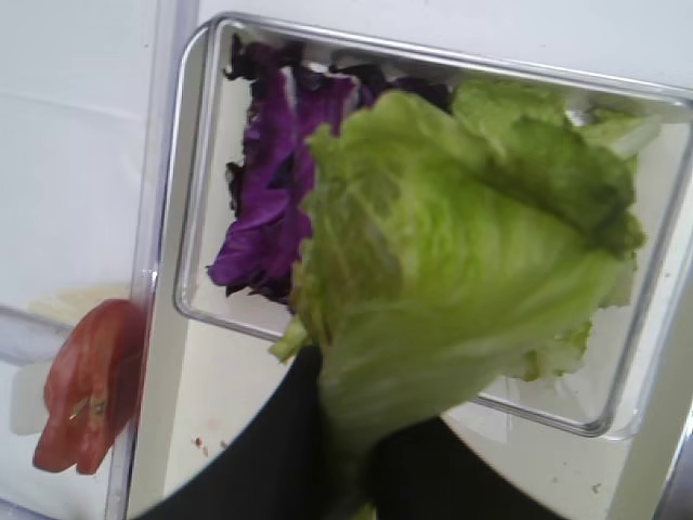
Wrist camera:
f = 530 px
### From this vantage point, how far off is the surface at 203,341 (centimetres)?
29.7 centimetres

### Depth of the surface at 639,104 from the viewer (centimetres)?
20.0 centimetres

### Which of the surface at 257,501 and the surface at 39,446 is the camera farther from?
The surface at 39,446

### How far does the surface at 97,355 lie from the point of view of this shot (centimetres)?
25.7 centimetres

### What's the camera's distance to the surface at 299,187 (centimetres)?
23.3 centimetres

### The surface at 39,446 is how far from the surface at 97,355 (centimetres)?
5.8 centimetres

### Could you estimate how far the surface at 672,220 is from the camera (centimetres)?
23.7 centimetres

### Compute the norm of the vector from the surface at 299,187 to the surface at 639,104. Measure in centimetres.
13.8 centimetres

